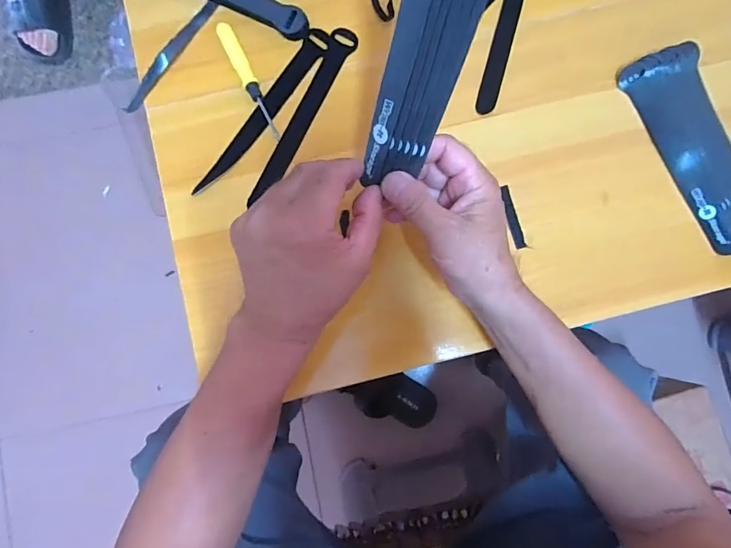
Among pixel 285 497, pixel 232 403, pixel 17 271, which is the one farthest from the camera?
pixel 17 271

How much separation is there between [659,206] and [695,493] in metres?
0.244

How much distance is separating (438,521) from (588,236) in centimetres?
41.5

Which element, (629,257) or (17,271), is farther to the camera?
(17,271)

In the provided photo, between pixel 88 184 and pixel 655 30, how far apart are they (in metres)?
1.085

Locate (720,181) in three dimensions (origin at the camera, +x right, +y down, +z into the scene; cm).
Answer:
(33.3, -8.7, 38.1)

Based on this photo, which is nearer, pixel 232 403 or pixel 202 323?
pixel 232 403

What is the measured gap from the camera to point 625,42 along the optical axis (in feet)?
1.331

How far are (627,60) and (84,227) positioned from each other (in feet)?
3.540

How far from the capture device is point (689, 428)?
0.612 metres

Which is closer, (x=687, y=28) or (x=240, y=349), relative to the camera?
(x=240, y=349)

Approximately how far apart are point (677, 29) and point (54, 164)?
1.136 metres

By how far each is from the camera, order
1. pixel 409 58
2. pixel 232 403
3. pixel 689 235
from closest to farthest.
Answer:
pixel 409 58 → pixel 232 403 → pixel 689 235

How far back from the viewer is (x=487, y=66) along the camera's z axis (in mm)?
413

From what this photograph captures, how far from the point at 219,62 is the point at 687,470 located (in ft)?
1.732

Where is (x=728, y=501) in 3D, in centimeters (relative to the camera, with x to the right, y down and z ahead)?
(53.1, 33.3, 59.5)

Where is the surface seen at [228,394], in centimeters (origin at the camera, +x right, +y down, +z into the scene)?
(-9.3, 8.2, 30.0)

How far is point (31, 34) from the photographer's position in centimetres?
94.1

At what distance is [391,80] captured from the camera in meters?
0.269

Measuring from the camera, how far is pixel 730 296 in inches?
37.01

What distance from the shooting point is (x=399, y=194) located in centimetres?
30.6

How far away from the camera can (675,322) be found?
842 millimetres

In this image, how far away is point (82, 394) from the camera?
1.020 metres
